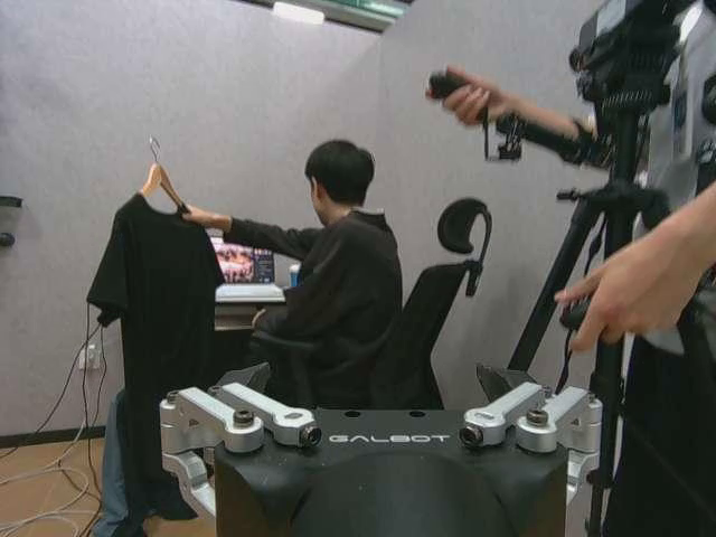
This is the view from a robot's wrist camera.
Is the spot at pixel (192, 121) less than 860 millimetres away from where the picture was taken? no
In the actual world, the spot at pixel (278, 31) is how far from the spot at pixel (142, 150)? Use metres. Around 0.927 metres.
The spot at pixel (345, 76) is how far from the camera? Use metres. Depth: 2.409 metres.
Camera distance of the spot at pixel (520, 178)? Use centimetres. 143.5 centimetres, roughly.
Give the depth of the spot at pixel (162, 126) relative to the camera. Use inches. Roughly 82.5 inches from the viewpoint.
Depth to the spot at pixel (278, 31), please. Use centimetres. 225.8 centimetres.
